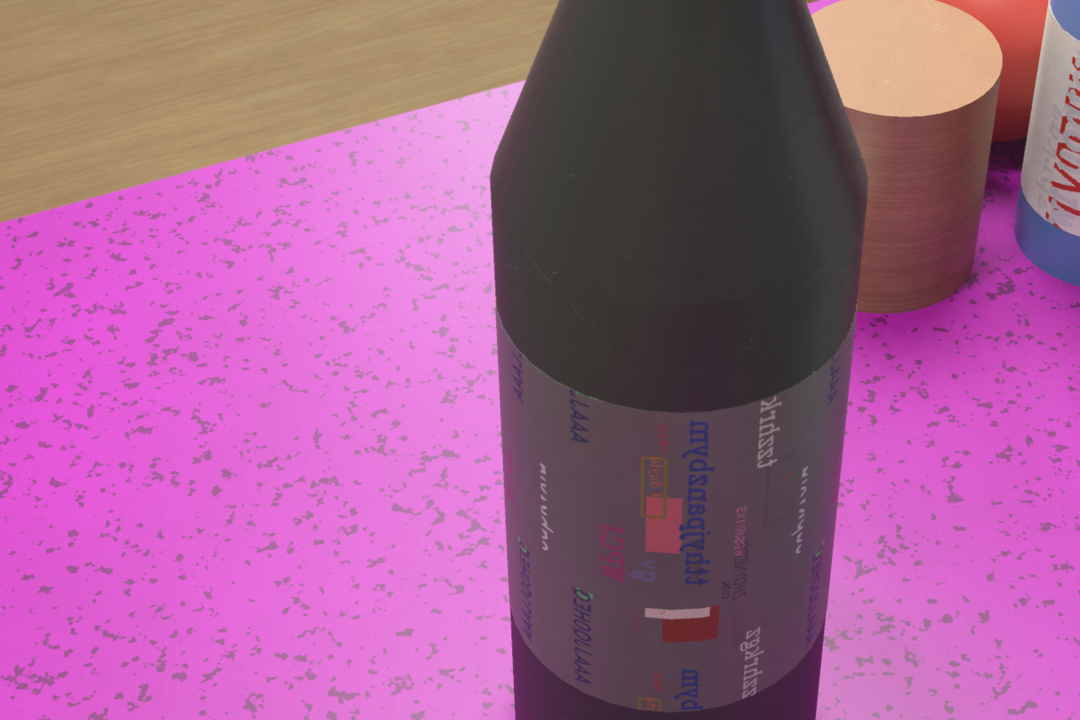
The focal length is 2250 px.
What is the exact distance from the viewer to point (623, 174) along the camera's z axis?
330 mm

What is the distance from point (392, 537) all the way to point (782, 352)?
16.2 centimetres

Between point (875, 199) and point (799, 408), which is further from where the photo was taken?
point (875, 199)

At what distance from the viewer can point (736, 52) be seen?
32.2 centimetres

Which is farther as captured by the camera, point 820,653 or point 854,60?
point 854,60

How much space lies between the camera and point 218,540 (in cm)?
49.0

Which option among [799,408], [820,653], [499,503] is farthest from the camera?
[499,503]

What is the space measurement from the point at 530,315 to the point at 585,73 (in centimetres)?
4.4

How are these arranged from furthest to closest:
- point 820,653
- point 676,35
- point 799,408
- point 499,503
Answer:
point 499,503 → point 820,653 → point 799,408 → point 676,35

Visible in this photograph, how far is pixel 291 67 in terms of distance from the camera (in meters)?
2.09

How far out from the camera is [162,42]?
2125 mm

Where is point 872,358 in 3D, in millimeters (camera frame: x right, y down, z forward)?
(78, 0, 528)

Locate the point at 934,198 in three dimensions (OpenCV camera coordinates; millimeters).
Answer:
(90, -37, 517)

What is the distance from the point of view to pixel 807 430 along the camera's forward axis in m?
0.37

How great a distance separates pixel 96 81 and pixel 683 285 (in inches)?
71.48

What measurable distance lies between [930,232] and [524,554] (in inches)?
6.67

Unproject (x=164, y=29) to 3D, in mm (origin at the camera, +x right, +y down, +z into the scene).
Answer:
(-356, -314, 2140)

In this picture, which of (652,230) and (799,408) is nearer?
(652,230)

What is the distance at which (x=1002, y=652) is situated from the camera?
1.518 feet

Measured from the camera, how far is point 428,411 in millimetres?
518

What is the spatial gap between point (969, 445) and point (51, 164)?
5.210 ft

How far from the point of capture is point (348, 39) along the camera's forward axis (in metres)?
2.12

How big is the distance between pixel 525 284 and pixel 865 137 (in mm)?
176
